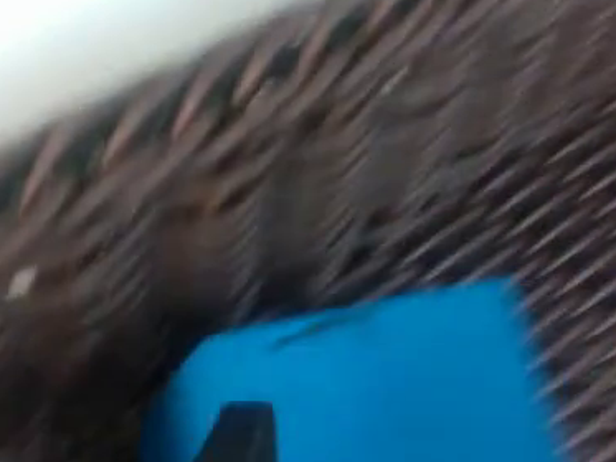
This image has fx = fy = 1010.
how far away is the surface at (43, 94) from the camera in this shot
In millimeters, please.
213mm

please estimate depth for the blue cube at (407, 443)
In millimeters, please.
146mm

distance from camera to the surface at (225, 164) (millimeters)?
150mm

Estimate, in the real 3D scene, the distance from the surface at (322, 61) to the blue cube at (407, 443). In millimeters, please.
58mm

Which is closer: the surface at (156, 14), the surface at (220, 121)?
The surface at (220, 121)

